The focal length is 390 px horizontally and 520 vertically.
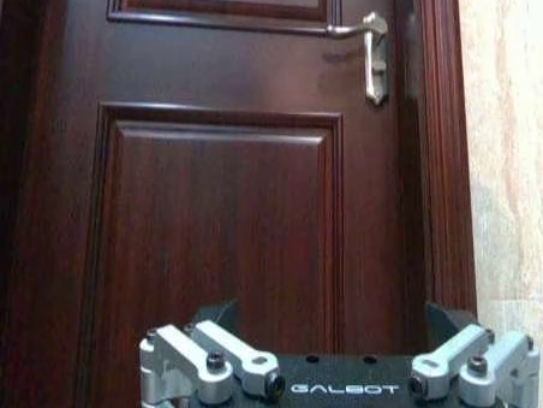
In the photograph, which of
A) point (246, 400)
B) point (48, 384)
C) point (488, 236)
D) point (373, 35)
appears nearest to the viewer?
point (246, 400)

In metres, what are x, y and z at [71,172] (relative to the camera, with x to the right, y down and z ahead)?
(-0.347, -0.042, 0.719)

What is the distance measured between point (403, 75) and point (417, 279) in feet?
0.954

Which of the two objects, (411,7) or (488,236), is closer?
(488,236)

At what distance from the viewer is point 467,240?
59.5 cm

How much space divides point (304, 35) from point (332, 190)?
239mm

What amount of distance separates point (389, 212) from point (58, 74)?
63.5 cm

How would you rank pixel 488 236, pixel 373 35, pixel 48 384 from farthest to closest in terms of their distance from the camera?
pixel 373 35
pixel 48 384
pixel 488 236

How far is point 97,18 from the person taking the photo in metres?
0.755

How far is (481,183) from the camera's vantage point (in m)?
0.622

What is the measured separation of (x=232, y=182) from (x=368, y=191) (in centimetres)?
25.3

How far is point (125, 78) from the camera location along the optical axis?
2.435 ft

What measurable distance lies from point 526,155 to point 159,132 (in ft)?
2.155

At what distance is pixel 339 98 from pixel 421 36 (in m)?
0.171

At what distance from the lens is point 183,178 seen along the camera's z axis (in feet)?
2.375

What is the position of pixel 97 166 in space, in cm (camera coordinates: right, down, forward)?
(-30.4, -5.1, 72.3)

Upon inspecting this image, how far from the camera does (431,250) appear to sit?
608mm

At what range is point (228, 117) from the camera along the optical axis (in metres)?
0.736

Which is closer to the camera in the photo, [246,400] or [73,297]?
[246,400]

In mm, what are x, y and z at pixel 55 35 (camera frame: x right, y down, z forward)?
(-392, -232, 746)

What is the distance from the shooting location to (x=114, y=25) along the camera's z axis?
2.474 feet

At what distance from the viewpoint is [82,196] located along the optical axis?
716 mm

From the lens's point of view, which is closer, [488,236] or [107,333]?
[488,236]
